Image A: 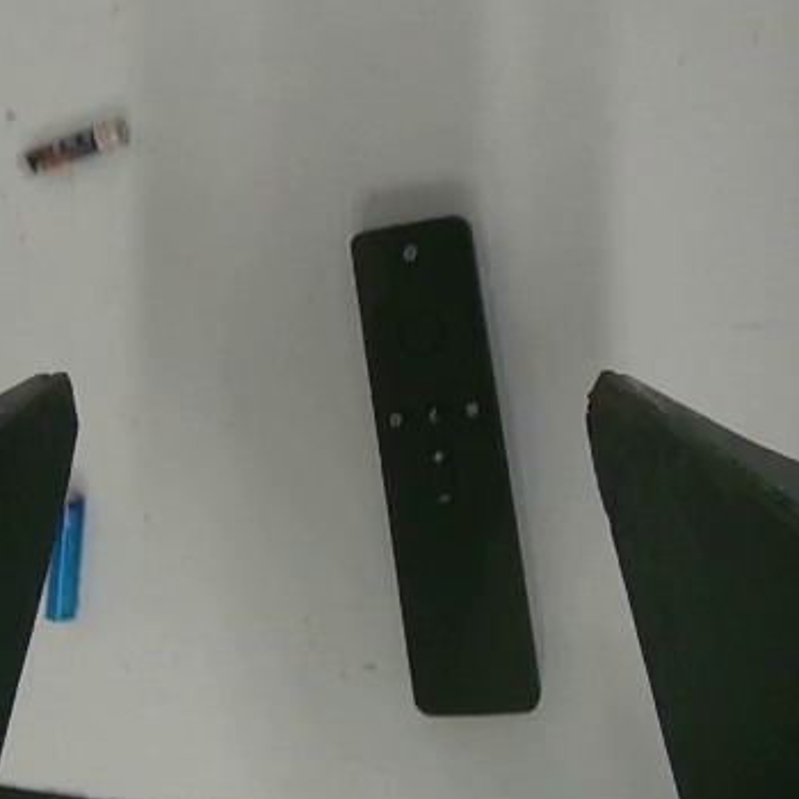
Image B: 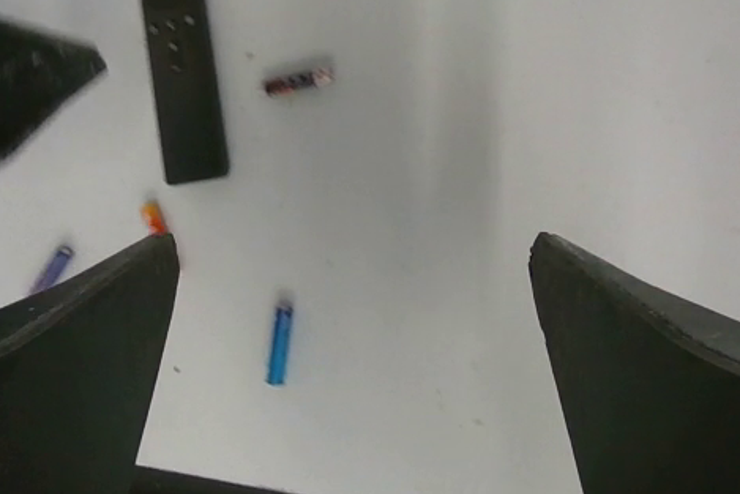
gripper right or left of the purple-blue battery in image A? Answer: right
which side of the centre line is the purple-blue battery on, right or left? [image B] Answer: left
